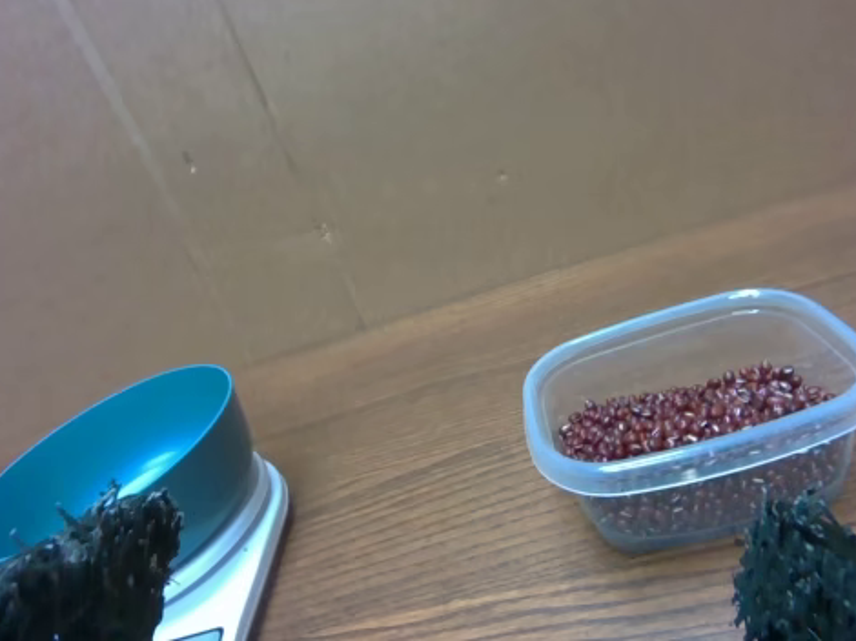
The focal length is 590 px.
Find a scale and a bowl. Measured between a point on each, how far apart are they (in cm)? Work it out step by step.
Scale: at (214, 589), depth: about 34.1 cm
Bowl: at (676, 496), depth: about 25.9 cm
Difference in the image plane: about 25.2 cm
Depth difference = 34.1 - 25.9 = 8.2 cm
Total distance = sqrt(difference in the image plane^2 + depth difference^2) = sqrt(25.2^2 + 8.2^2) = 26.5 cm
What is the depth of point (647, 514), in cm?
26.8
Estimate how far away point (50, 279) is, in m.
0.640
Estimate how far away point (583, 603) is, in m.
0.282
